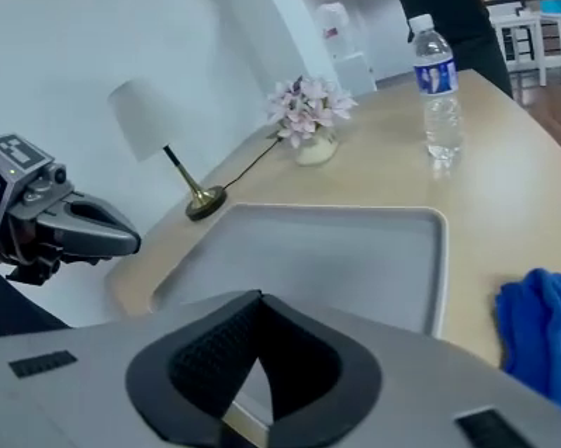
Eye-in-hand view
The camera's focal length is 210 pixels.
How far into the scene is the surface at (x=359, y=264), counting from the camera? 24.7 cm
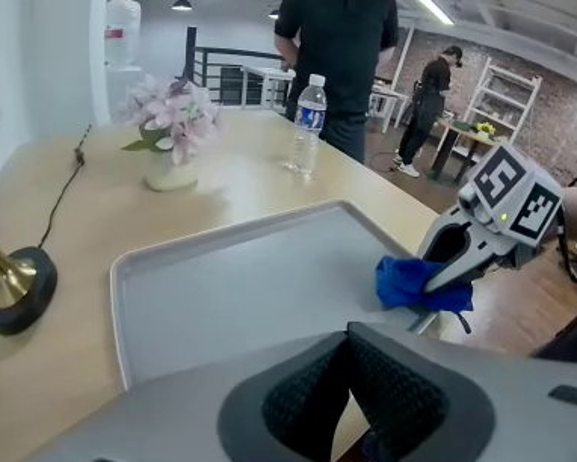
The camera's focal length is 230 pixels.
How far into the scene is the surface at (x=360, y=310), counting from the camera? 27.1 cm
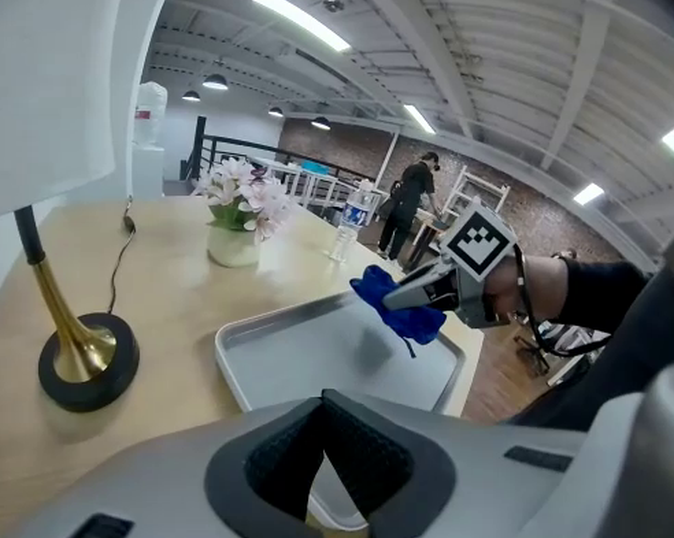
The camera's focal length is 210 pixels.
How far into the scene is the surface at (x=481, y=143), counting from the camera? 360.4 cm
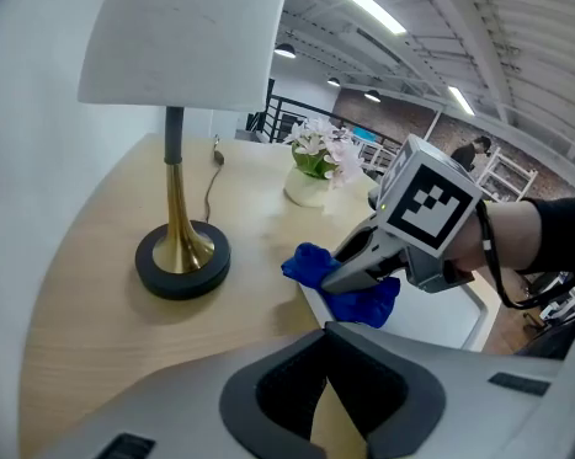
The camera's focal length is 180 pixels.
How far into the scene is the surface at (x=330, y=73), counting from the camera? 518.1 cm
